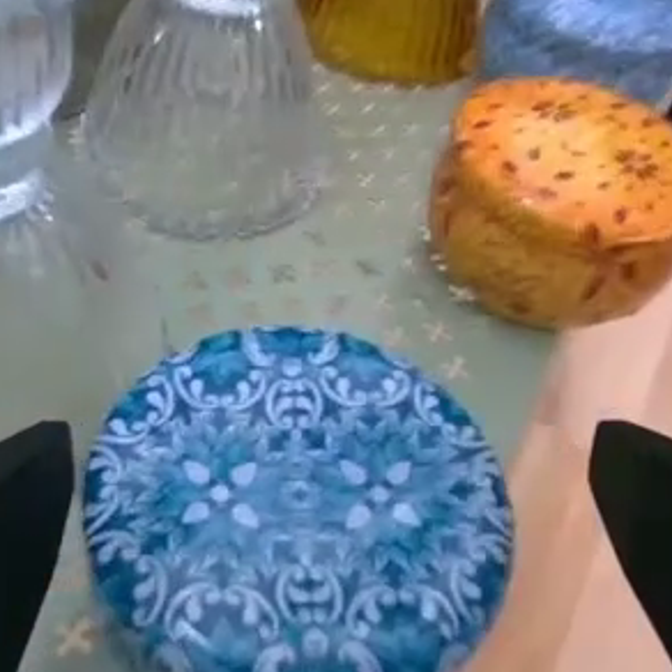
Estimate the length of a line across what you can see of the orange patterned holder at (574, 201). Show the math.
True size ≈ 6.4 cm
Edges: (522, 322), (614, 93)
Apparent size = √((614 - 522)² + (322 - 93)²) = 247 px
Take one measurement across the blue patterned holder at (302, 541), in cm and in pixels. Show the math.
True size ≈ 6.6 cm
Edges: (88, 536), (512, 528)
Apparent size = √((512 - 88)² + (536 - 528)²) = 424 px
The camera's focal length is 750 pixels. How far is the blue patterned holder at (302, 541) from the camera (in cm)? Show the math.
Distance from the camera = focal length · true size / apparent size = 750 · 6.6 / 424 = 11.7 cm
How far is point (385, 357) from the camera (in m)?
0.138
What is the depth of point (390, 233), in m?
0.209
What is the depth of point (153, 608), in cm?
10.3
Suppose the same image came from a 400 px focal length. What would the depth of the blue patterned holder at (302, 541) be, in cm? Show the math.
Distance from the camera = focal length · true size / apparent size = 400 · 6.6 / 424 = 6.2 cm
